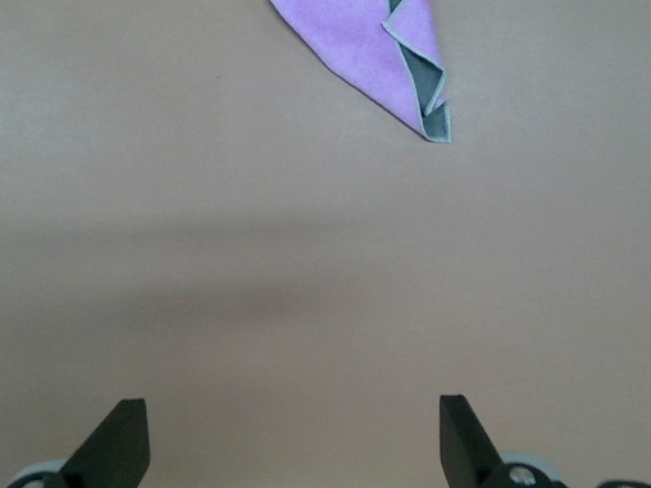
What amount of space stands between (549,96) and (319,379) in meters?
0.46

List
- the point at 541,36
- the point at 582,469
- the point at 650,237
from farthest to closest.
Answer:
the point at 582,469 > the point at 650,237 > the point at 541,36

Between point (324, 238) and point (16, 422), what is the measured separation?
496mm

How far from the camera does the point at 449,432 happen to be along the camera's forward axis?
14.4 centimetres

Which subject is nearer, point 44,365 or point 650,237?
point 650,237

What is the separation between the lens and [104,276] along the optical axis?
2.113ft

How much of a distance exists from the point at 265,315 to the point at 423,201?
24.8 centimetres

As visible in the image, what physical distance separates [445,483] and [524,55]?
563 millimetres

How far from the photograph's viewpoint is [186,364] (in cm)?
66.2

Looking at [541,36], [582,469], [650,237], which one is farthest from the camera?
[582,469]

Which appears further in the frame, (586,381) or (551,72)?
(586,381)

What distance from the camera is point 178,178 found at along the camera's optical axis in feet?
2.03

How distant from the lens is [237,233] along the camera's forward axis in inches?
24.71

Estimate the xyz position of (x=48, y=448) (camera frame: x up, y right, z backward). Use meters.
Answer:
(-0.283, -0.383, -0.692)

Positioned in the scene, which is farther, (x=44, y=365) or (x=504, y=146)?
(x=44, y=365)

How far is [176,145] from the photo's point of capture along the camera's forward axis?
61.0cm

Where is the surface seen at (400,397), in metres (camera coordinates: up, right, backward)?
(-0.202, 0.099, -0.660)

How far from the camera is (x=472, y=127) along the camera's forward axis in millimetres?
594

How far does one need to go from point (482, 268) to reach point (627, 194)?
19.7 cm

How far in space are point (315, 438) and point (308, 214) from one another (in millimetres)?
303

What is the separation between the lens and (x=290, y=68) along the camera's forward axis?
1.932ft

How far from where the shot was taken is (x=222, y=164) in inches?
24.12

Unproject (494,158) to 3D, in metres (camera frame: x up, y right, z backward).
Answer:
(0.105, 0.206, -0.599)
